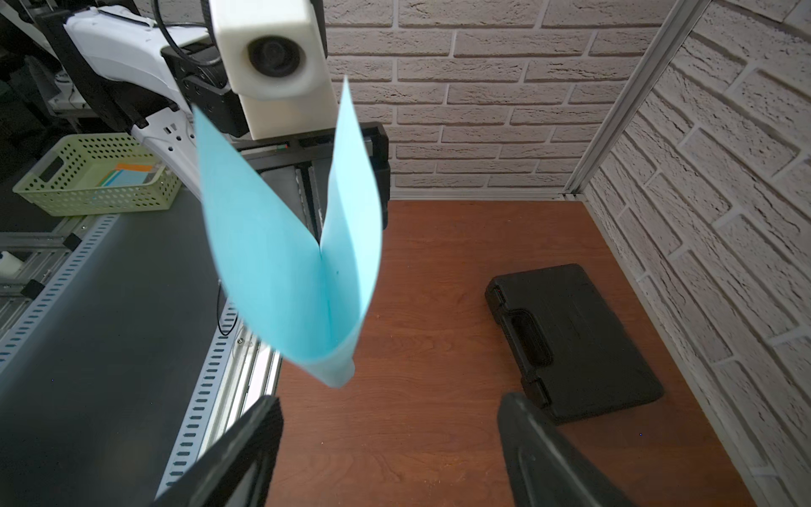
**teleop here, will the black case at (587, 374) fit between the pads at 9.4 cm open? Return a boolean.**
False

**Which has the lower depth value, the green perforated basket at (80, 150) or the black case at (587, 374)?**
black case

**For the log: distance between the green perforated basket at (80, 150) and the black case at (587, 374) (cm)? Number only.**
127.2

